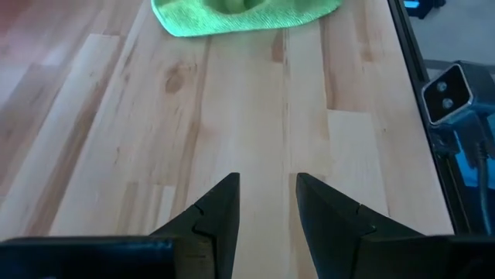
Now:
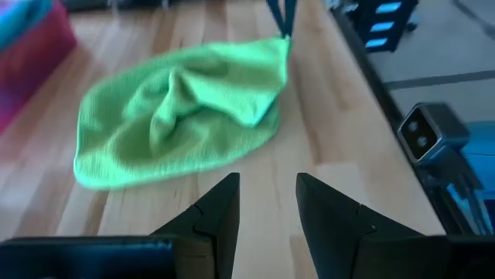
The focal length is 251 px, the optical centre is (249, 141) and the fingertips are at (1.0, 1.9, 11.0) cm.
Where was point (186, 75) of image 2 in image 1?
out of view
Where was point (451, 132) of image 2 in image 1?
[484, 97]
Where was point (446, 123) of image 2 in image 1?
[481, 87]
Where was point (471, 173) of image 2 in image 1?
[490, 143]
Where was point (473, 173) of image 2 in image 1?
[493, 143]
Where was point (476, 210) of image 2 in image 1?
[483, 179]
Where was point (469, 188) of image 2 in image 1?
[483, 157]
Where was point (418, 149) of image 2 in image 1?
[439, 111]
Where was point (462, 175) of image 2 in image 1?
[479, 143]
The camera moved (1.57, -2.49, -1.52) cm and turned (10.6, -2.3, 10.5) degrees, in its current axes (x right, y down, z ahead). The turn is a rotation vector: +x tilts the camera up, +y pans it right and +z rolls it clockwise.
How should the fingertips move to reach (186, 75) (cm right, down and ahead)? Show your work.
In image 1: out of view, so can't triangulate
Depth by eye ≈ 30.7 cm
Right of the camera = (x − centre x) × depth / focal length = (186 − 249) × 30.7 / 251 = -7.7 cm
Down from the camera = (y − centre y) × depth / focal length = (75 − 141) × 30.7 / 251 = -8.1 cm
Offset = (right, down, depth) − fingertips = (-7.7, -8.1, 30.7) − (1.0, 1.9, 11.0) = (-8.7, -10.0, 19.7) cm
If I closed now, would that point be between the fingertips? no
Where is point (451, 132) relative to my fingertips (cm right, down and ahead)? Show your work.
In image 1: (484, 97)
Lens distortion: small
With the camera's turn undone = (484, 97) rotated by (-10.6, 2.3, -10.5) degrees = (488, 100)
Disparity in x = 488 − 451 = 37 px
Pixels from centre = 488 − 249 = 239 px
Depth = (focal length × move right − pixels from centre × move ahead) / disparity = (251 × 1.57 − 239 × (-1.52)) / 37 = (394.07 − (-363.28)) / 37 = 757.35 / 37 = 20.5 cm
Right of the camera ≈ 16.7 cm
Down from the camera ≈ -0.7 cm
Offset = (right, down, depth) − fingertips = (16.7, -0.7, 20.5) − (1.0, 1.9, 11.0) = (15.7, -2.6, 9.5) cm
If I closed now, would that point be between the fingertips? no
